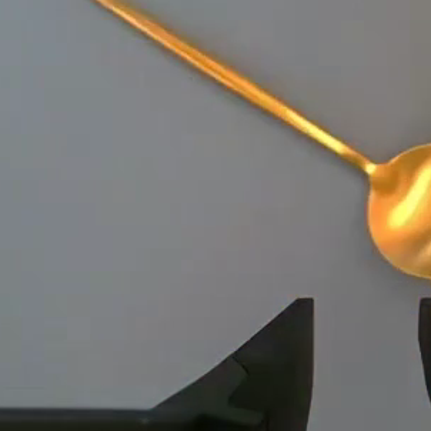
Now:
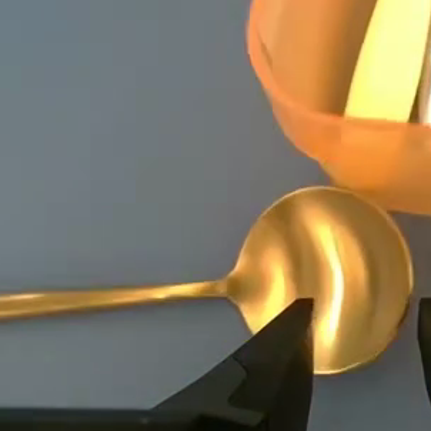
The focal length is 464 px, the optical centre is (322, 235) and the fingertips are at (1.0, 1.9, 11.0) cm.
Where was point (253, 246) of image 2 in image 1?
[410, 158]
